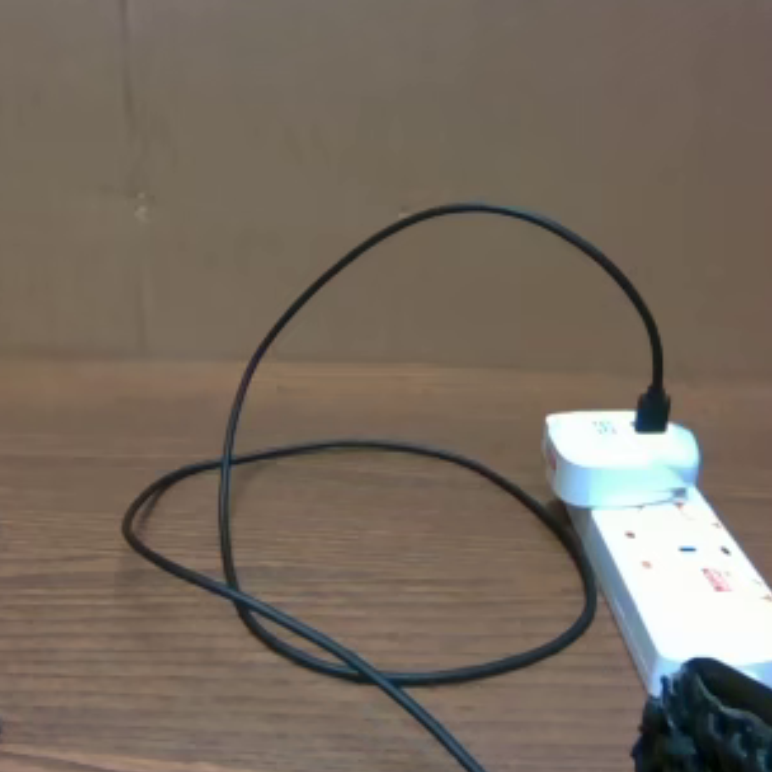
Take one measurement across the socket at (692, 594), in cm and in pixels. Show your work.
Real span ≈ 6.4 cm
Edges: (620, 626), (753, 569)
Span in pixels = sqrt((753 - 620)^2 + (626 - 569)^2) = 145 px
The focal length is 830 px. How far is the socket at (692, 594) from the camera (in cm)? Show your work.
Depth = focal length * real span / span in pixels = 830 * 6.4 / 145 = 36.6 cm
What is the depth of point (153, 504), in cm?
46.1
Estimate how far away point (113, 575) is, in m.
0.403
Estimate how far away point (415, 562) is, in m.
0.408
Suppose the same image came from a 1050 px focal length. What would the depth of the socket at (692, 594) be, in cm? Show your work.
Depth = focal length * real span / span in pixels = 1050 * 6.4 / 145 = 46.3 cm
